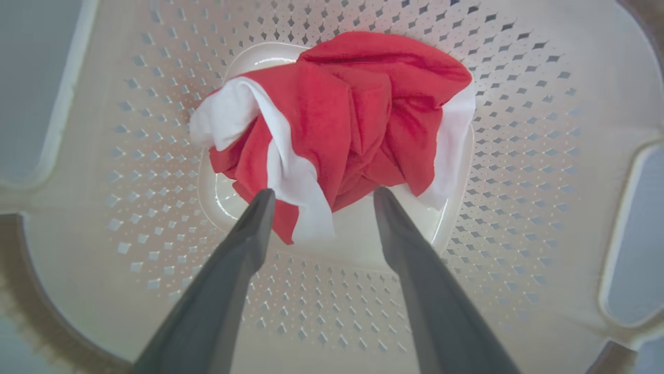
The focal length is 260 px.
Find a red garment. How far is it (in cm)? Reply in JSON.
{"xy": [357, 104], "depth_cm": 17.7}
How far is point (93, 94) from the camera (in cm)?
12.2
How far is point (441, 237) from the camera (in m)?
0.269
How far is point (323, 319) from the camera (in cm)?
18.1
